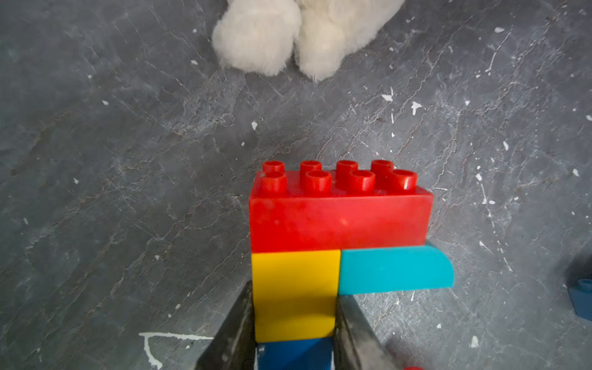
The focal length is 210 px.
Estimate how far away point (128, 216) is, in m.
0.148
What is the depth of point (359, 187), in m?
0.074
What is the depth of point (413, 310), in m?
0.149
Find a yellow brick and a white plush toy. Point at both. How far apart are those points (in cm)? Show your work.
Yellow brick: at (294, 278), depth ≈ 7.4 cm
White plush toy: at (260, 27), depth ≈ 11.7 cm
Gap in the image plane ≈ 11.4 cm
Depth gap = 11.7 − 7.4 = 4.3 cm
Total distance = √(gap in the image plane² + depth gap²) = √(11.4² + 4.3²) = 12.2 cm
